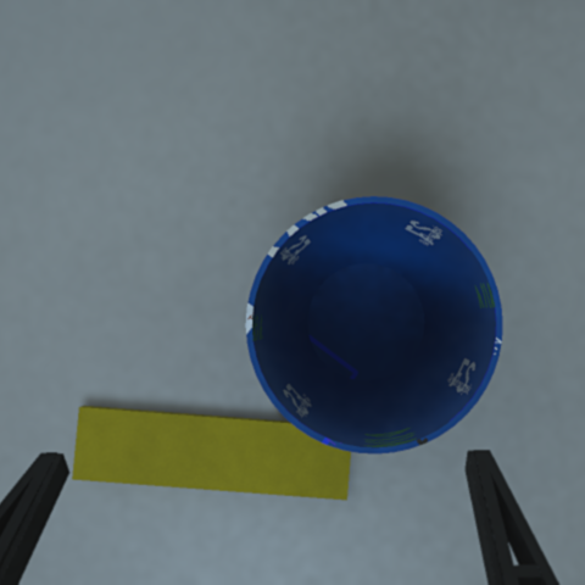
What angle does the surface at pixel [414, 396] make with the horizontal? 77°.
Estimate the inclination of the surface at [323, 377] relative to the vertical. 20°.
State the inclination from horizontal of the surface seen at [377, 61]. 0°.
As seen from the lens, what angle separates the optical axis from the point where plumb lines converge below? 5°.
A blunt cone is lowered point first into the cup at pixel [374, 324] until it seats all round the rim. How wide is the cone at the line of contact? 0.062 metres.
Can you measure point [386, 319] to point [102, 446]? 0.106 metres.
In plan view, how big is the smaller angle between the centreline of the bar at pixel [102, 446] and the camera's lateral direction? 5°.
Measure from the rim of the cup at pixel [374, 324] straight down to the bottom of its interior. 0.060 metres.
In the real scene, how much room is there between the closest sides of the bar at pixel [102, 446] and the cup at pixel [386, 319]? 0.013 metres.
